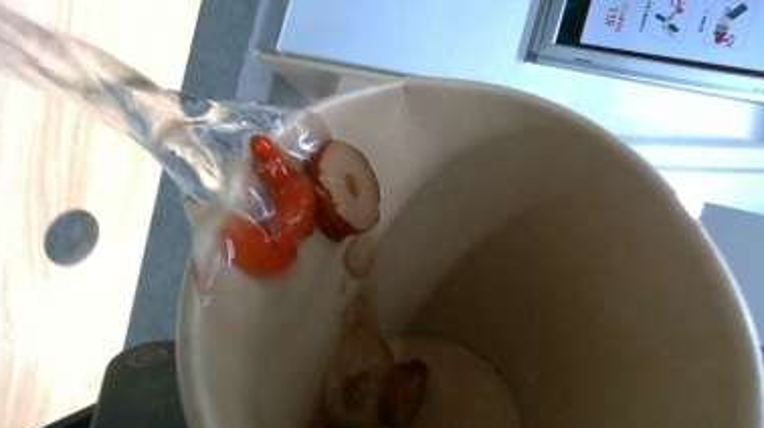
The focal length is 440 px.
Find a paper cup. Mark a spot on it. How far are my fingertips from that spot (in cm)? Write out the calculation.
Where the fingertips would meet: at (419, 267), depth ≈ 11.2 cm
Paper cup: at (613, 273), depth ≈ 8.2 cm
Ahead = object depth - fingertip depth = 8.2 - 11.2 = -3.0 cm
Right of the fingertips ≈ 3.4 cm
Down from the fingertips ≈ -0.1 cm
Straight-line distance = √(ahead² + right² + down²) = √((-3.0)² + 3.4² + (-0.1)²) = 4.5 cm
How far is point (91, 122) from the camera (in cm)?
35.7
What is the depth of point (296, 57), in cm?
151.0
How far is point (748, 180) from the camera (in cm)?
137.2
